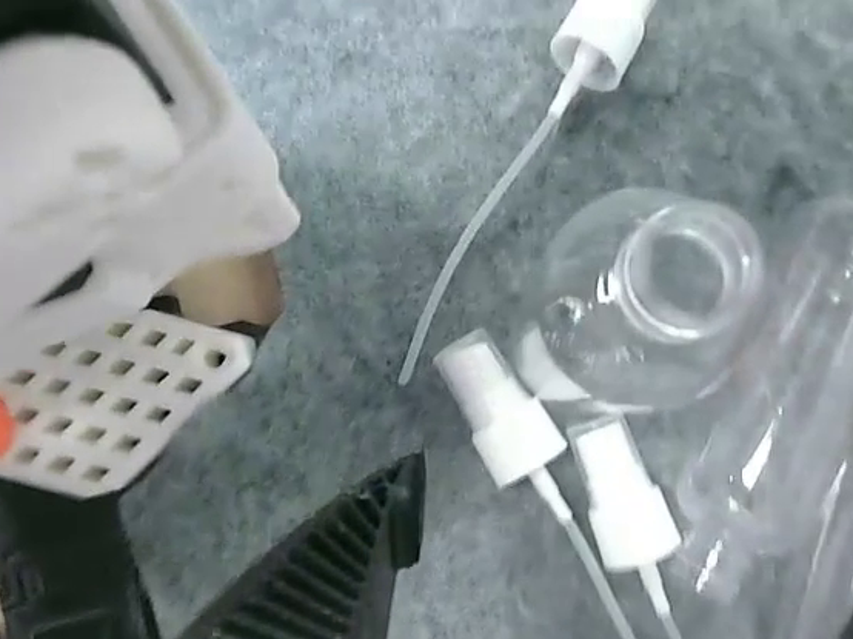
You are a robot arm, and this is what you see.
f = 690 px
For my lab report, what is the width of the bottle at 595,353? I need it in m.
0.064 m.
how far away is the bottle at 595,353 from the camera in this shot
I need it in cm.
20.4 cm.
